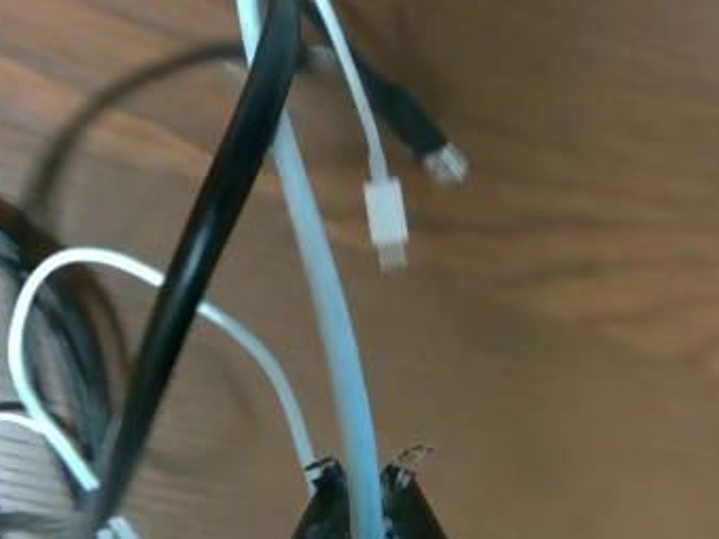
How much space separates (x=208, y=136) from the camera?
0.250 m

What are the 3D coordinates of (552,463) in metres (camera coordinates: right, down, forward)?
(0.089, 0.089, 0.315)

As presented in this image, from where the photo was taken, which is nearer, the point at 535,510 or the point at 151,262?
the point at 151,262

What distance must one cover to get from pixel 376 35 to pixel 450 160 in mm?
57

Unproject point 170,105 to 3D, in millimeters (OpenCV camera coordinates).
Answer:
(-67, -58, 244)

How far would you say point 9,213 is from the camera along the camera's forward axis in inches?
9.05

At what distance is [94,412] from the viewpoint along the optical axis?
0.797ft

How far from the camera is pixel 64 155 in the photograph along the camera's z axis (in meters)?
0.234

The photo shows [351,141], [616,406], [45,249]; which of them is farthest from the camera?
[616,406]

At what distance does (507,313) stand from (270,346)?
4.14 inches

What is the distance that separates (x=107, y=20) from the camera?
234mm

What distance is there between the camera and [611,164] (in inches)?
12.21

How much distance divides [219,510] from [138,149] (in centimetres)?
13.9

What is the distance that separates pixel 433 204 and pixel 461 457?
110mm

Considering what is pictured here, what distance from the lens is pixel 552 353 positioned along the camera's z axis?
1.015ft

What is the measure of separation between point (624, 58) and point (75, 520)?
0.294 metres

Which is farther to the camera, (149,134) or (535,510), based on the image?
(535,510)

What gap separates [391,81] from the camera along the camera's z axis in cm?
27.1

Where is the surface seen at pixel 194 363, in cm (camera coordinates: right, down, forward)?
(-6.2, 3.5, 25.5)

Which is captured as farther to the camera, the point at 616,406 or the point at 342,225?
the point at 616,406

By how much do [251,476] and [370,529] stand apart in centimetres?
20.1

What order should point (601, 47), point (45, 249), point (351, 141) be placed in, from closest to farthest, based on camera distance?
point (45, 249) < point (351, 141) < point (601, 47)

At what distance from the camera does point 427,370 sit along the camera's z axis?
289 millimetres
